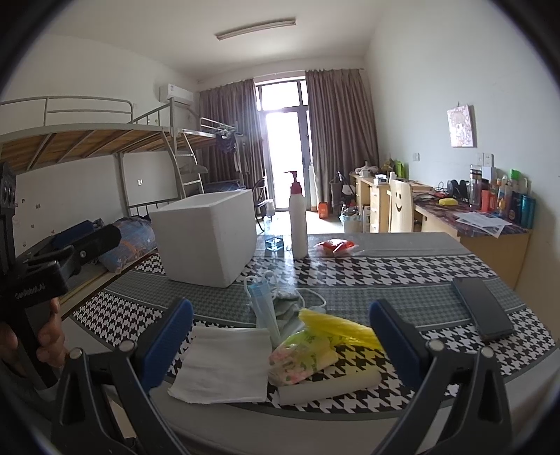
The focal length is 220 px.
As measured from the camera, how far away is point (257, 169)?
3.870 metres

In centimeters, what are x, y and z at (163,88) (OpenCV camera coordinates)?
(-194.7, -249.7, 251.4)

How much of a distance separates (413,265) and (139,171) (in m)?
3.247

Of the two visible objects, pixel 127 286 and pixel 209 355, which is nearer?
pixel 209 355

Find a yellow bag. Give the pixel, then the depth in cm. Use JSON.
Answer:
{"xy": [335, 323], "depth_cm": 20.7}

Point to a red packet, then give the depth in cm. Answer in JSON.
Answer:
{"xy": [334, 246], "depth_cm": 49.9}

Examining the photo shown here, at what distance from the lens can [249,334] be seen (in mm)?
259

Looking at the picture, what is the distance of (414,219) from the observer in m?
1.027

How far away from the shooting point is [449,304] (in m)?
0.266

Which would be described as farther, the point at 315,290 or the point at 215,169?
the point at 215,169

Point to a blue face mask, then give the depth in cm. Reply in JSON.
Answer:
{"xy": [263, 300], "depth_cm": 23.8}

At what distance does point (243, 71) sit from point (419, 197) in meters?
4.091

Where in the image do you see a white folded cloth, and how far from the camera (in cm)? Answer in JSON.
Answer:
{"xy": [224, 364], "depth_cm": 22.9}

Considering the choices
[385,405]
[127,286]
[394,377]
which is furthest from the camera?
[127,286]

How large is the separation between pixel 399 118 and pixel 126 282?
2999 mm

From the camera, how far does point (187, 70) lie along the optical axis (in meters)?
2.880

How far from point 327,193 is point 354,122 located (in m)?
1.445

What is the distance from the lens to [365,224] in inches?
101.98

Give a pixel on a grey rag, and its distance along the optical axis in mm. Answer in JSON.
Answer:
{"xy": [288, 306], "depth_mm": 306}

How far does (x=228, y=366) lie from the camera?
22.6cm

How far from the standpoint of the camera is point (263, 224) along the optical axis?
11.335ft

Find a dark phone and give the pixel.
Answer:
(481, 308)

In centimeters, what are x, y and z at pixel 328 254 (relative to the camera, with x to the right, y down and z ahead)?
(11.5, 3.9, 51.2)
